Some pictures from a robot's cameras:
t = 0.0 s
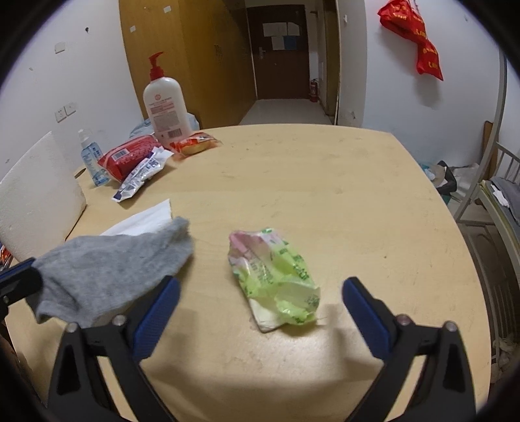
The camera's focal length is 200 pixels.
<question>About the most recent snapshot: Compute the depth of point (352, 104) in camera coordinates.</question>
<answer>About 133.7 cm.</answer>
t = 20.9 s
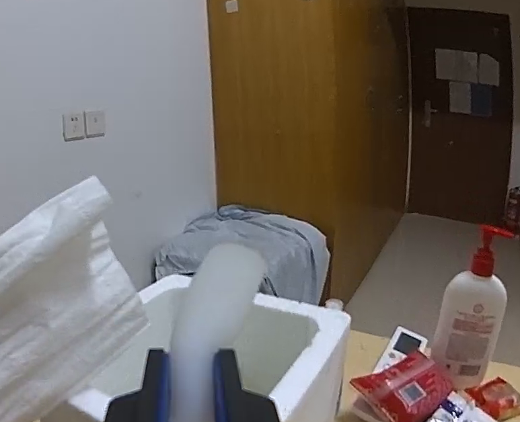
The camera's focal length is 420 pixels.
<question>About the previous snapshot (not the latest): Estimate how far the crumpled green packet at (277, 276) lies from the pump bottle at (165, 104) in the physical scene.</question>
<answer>About 34.6 cm.</answer>
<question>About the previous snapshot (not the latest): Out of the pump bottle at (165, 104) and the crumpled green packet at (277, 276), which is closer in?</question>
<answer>The crumpled green packet.</answer>
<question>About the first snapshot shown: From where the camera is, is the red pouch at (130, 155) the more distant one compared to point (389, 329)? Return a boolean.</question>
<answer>True</answer>
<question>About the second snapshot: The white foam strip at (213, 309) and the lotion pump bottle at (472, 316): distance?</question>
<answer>About 39.1 cm.</answer>
